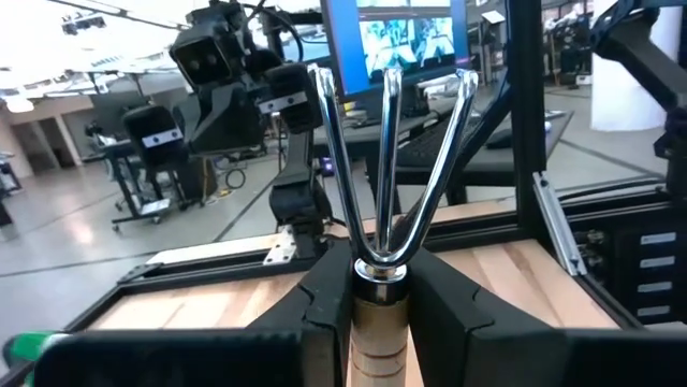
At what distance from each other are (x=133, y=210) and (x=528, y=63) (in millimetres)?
4476

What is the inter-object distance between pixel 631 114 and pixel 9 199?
817.4cm

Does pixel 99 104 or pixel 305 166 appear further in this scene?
pixel 99 104

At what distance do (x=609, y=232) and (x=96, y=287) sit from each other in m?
3.311

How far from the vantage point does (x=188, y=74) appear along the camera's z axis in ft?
1.071

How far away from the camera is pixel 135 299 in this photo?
615 millimetres

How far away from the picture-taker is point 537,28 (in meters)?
0.451

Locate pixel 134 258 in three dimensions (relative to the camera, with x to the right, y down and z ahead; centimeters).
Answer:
(-189.5, 55.6, 308.5)

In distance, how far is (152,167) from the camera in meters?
0.343

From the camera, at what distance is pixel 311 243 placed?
58.5cm

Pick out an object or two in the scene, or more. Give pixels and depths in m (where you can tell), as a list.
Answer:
- wooden-handled fork (381, 161)
- wooden handle (381, 317): 0.089 m

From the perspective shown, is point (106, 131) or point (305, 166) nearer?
point (305, 166)

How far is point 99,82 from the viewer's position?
15.024 feet

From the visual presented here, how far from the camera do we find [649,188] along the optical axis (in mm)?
585

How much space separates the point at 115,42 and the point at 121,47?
3.66 inches

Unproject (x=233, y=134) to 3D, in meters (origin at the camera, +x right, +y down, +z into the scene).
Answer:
(-0.099, -0.054, 0.305)

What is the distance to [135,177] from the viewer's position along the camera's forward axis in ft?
13.149

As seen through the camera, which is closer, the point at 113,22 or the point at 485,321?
the point at 485,321
